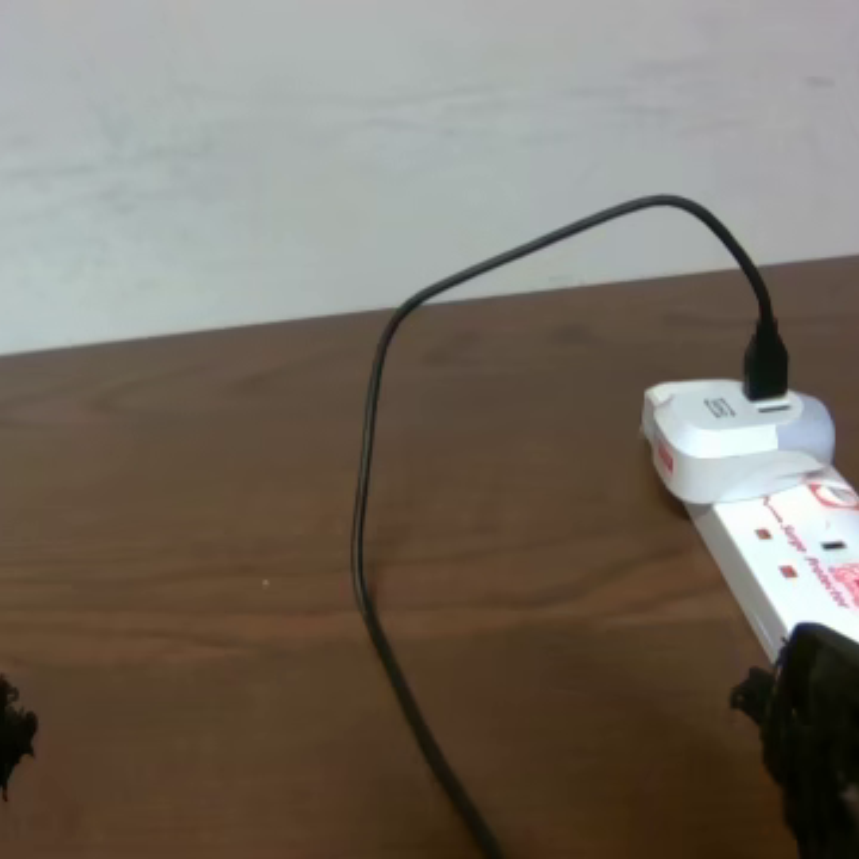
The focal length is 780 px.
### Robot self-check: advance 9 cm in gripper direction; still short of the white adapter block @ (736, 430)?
yes

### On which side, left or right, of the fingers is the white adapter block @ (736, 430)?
Easy: right.

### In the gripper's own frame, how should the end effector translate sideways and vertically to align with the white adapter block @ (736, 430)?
Move the gripper 15.2 cm right and 6.5 cm down.

